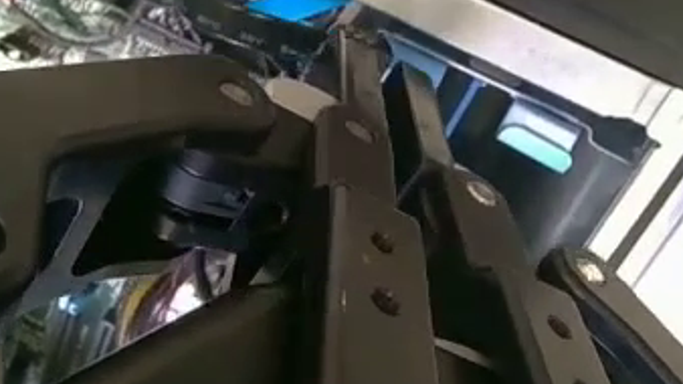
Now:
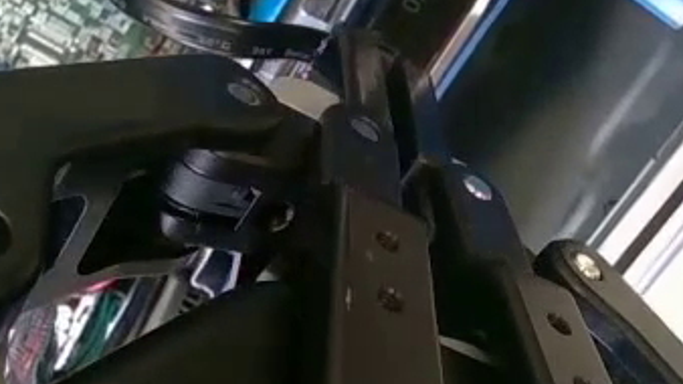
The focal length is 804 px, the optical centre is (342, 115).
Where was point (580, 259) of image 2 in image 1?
on the gripper
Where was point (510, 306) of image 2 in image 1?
on the gripper
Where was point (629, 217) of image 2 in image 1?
hidden
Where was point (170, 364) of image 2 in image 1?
on the gripper
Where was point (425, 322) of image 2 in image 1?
on the gripper
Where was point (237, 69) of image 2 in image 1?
on the gripper
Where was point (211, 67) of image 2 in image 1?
on the gripper
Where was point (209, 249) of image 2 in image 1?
on the gripper
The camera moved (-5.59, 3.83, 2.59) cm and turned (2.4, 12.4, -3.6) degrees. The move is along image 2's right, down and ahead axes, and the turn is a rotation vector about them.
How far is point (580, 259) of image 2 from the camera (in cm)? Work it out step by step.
In image 1: it moves with the camera, so can't triangulate
Depth ≈ 11.9 cm
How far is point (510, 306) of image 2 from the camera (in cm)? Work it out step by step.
In image 1: it moves with the camera, so can't triangulate
Depth ≈ 9.4 cm
